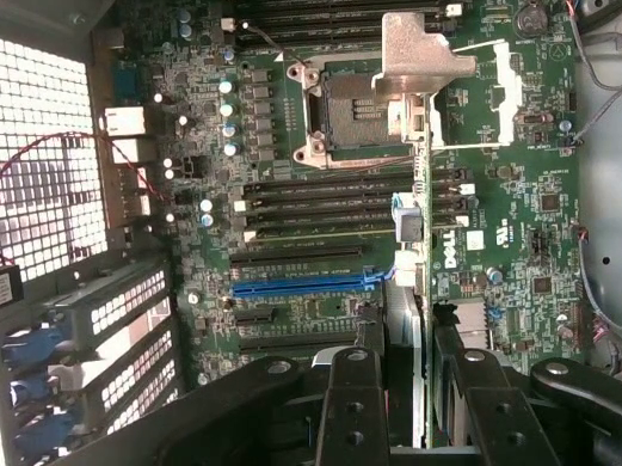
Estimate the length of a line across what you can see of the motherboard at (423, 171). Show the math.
Real size ≈ 28.4 cm
Edges: (158, 184), (575, 165)
Apparent size = sqrt((575 - 158)^2 + (184 - 165)^2) = 417 px
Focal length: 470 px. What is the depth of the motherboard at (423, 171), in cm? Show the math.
Depth = focal length * real size / apparent size = 470 * 28.4 / 417 = 32.0 cm
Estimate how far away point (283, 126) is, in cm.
31.6
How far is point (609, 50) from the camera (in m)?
0.337
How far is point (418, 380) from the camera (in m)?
0.130
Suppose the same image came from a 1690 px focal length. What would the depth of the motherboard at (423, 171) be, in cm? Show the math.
Depth = focal length * real size / apparent size = 1690 * 28.4 / 417 = 115.1 cm
